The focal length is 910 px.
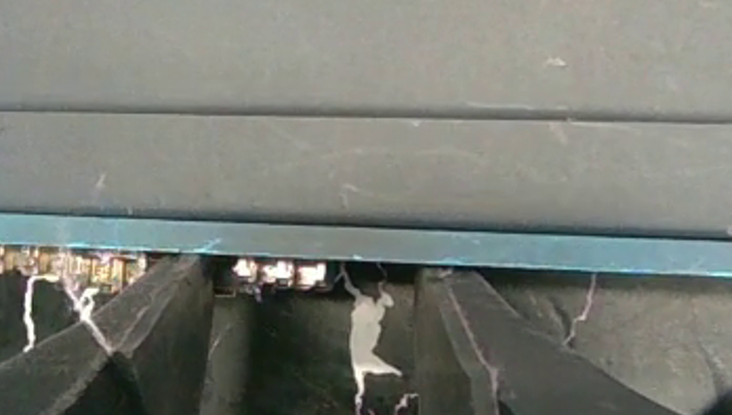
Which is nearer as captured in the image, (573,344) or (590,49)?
(590,49)

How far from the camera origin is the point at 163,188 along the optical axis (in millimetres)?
139

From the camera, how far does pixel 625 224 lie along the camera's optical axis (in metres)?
0.133

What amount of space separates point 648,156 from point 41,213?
0.092 meters

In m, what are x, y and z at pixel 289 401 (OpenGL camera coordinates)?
(-0.015, -0.036, -0.175)

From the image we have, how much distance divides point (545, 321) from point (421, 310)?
4.7 cm

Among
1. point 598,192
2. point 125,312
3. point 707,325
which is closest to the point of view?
point 125,312

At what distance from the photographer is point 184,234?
0.454 ft

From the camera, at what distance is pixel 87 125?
0.140 m

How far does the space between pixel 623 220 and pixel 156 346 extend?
6.9 centimetres

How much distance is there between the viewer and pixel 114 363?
93mm

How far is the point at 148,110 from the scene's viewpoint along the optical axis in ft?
0.459

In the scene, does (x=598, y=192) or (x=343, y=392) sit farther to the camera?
(x=343, y=392)

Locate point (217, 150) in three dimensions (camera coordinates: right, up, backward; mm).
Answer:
(-23, 9, -138)

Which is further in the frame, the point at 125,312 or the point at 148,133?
the point at 148,133

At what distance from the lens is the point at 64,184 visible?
14.0 centimetres

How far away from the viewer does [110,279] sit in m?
0.177

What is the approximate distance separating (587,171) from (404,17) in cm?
3.6

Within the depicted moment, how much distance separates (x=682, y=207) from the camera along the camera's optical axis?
0.434ft

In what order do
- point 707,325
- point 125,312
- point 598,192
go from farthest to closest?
point 707,325, point 598,192, point 125,312

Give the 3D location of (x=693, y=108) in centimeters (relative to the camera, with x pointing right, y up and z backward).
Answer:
(4.8, 1.5, -13.3)

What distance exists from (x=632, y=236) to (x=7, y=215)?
9.4 centimetres

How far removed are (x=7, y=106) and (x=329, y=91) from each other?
0.051m
